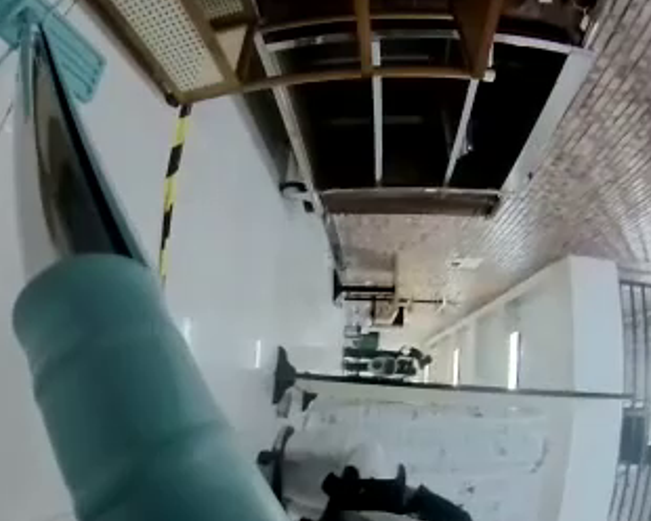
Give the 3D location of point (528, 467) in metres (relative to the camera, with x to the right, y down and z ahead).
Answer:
(1.462, 1.326, 1.700)

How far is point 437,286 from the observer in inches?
169.19

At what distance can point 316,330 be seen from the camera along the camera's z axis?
2.43m

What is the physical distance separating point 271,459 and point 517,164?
1549mm

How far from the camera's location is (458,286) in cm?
423.7

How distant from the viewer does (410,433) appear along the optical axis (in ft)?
6.17

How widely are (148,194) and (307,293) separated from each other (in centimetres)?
159.0

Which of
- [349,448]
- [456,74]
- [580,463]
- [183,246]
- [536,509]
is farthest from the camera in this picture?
[580,463]

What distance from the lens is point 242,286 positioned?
42.45 inches

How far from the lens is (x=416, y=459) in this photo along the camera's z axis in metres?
1.81

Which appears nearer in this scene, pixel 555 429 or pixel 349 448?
pixel 349 448

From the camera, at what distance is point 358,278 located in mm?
4266

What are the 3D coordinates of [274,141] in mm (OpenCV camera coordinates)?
(-225, -549, 1467)

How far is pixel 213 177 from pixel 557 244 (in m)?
3.12

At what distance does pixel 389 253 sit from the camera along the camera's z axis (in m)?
3.40

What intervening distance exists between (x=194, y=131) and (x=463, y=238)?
266.0 cm

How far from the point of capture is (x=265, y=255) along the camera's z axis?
1.32 m

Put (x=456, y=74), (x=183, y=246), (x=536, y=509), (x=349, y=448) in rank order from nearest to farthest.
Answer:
(x=456, y=74)
(x=183, y=246)
(x=349, y=448)
(x=536, y=509)

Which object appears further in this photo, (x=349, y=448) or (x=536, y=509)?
(x=536, y=509)

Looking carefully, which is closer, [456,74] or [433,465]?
[456,74]

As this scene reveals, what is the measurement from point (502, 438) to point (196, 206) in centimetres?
226.2

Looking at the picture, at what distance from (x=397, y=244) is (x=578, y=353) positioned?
2127 millimetres

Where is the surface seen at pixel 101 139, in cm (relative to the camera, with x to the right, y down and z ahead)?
(-37.8, -23.3, 48.9)
